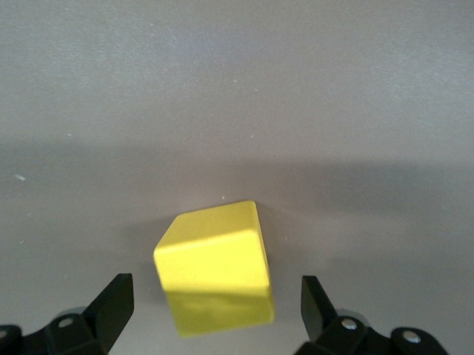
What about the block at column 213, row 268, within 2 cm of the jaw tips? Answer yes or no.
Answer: No
